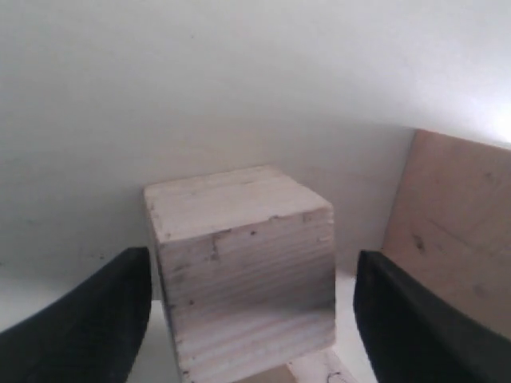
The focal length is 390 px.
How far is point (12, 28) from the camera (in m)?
0.12
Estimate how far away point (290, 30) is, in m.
0.15
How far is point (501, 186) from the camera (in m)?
0.14
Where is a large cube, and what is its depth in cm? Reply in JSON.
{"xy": [243, 237], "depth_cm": 10.7}
